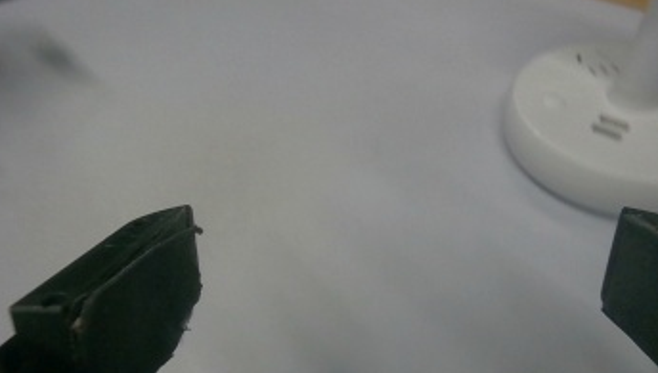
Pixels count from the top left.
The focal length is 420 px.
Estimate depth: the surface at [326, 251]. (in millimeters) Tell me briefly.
From the lens, the surface at [326, 251] is about 200 millimeters away.
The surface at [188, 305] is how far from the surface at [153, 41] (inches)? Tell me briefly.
A string stretched from the surface at [153, 41] to the surface at [188, 305] would measure 13.7 inches.
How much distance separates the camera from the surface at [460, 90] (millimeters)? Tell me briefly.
Looking through the camera, the surface at [460, 90] is about 271 millimeters away.
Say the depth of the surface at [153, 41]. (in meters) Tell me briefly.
The camera is separated from the surface at [153, 41] by 0.373 meters.
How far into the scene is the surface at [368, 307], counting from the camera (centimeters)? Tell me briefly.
The estimated depth of the surface at [368, 307] from the camera is 17.7 centimeters.
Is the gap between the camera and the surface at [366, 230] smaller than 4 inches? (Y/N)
N.
